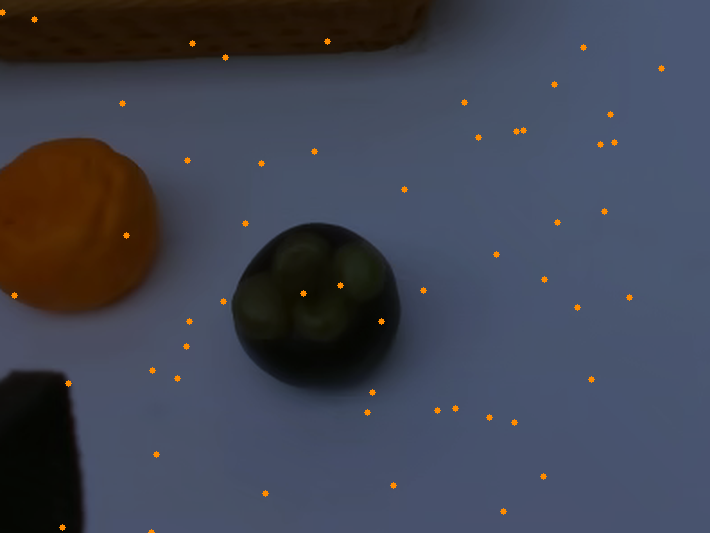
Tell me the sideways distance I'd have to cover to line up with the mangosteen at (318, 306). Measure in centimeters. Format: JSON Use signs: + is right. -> {"right_cm": -4.5}
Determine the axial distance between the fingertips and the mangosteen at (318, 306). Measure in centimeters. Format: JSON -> {"estimate_cm": 23.5}
